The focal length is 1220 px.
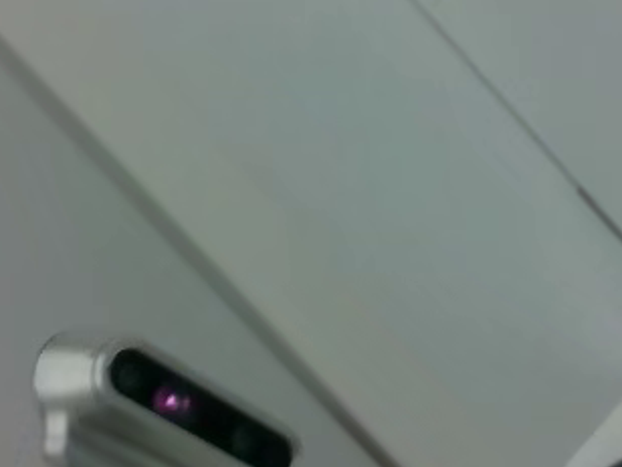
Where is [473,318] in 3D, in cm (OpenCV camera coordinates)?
(11.2, 5.9, 83.8)

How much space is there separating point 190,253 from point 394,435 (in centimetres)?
27.6

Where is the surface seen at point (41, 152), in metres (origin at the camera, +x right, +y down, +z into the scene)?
(-0.280, -0.084, 1.285)

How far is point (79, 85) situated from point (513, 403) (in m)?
0.49

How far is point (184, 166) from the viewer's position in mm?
1056

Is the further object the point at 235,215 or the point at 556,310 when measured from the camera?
the point at 235,215

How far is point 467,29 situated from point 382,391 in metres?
0.58

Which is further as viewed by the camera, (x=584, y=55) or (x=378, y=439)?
(x=378, y=439)

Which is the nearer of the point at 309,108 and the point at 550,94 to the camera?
the point at 550,94

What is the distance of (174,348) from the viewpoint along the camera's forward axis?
1.30m

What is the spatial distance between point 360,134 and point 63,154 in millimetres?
606

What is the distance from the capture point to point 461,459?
1092 mm

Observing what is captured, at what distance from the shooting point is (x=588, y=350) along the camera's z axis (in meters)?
0.75

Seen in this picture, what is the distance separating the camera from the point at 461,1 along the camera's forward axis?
57.4cm

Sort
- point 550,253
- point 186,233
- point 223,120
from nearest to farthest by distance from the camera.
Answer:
point 550,253 < point 223,120 < point 186,233

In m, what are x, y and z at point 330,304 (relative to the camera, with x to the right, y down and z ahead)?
(0.016, 0.060, 1.035)

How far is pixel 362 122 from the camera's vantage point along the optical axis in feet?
2.42

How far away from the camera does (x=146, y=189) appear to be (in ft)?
4.02

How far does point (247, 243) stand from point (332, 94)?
360 mm

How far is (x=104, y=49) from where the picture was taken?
983mm

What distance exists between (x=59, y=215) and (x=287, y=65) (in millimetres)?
590

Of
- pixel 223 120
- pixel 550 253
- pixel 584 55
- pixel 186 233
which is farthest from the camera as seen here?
pixel 186 233

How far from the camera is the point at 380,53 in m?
0.66
